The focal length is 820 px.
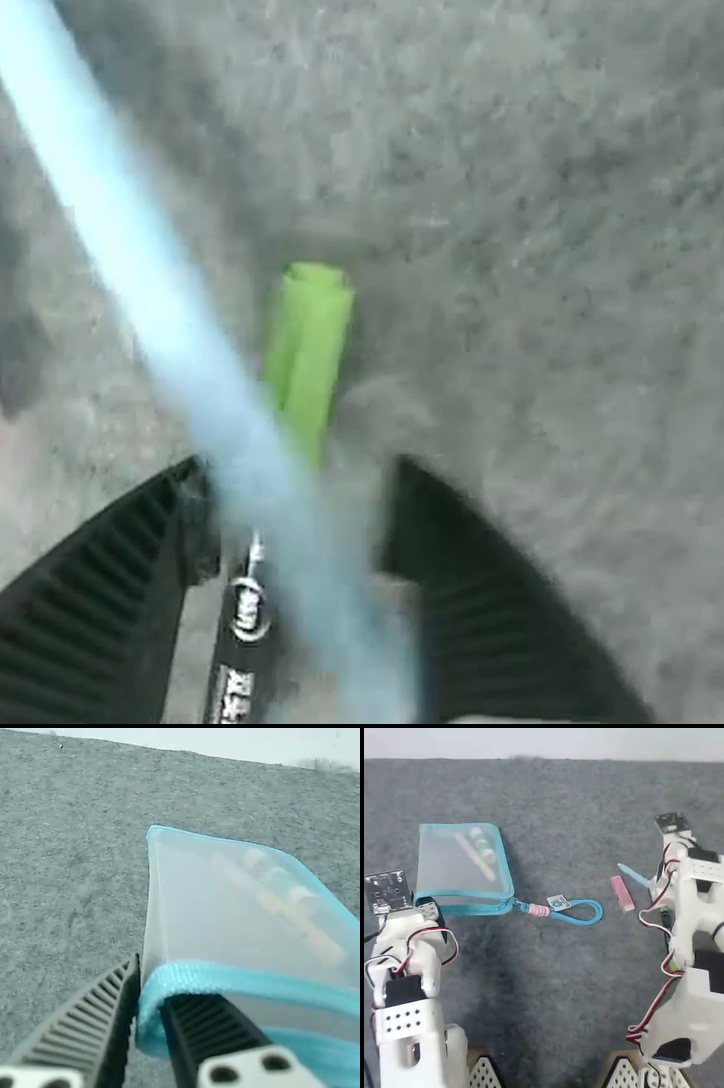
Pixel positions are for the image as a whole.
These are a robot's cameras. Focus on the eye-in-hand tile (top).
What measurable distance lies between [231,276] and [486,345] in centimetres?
4.4

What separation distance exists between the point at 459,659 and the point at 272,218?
0.07m

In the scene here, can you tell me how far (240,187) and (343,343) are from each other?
3.1cm

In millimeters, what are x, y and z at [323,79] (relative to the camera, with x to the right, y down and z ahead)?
(-6, -43, 125)

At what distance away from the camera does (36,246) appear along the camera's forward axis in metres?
0.13

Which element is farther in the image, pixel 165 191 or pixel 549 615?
pixel 165 191

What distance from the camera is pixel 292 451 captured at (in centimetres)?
12.2

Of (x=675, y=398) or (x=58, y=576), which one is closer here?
(x=58, y=576)

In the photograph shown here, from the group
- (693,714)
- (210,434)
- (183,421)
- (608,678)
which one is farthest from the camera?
(693,714)

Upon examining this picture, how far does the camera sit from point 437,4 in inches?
4.88

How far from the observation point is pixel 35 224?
0.13 metres

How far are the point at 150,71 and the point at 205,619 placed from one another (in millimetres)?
95

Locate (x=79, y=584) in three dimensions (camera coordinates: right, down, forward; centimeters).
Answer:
(-3.4, 2.7, 9.8)

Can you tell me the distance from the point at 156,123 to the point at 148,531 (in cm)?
6.2

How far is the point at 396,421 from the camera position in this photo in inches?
5.60

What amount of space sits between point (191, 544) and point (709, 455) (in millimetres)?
91

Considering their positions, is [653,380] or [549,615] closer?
[549,615]

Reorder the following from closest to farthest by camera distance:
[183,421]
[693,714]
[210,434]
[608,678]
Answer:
[608,678]
[210,434]
[183,421]
[693,714]

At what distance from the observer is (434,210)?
13.3 cm

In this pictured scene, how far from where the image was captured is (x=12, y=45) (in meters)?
0.10

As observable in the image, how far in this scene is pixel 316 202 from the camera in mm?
130

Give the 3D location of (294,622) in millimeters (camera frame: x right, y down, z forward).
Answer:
(-12, 48, 150)

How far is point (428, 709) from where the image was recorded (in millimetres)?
85
